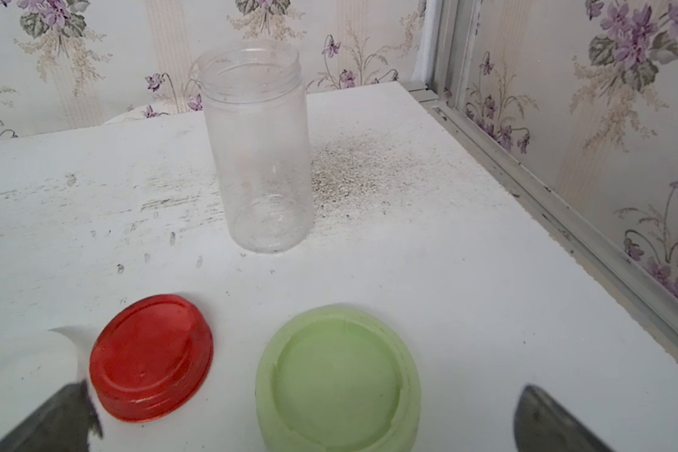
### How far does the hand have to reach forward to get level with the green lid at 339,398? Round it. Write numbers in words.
three inches

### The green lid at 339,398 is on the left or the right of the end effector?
right

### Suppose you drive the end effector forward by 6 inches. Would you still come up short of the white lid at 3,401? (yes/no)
no

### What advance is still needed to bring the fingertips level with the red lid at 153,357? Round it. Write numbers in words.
four inches

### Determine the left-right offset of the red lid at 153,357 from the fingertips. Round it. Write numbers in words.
three inches left

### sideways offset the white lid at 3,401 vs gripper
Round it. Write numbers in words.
six inches left

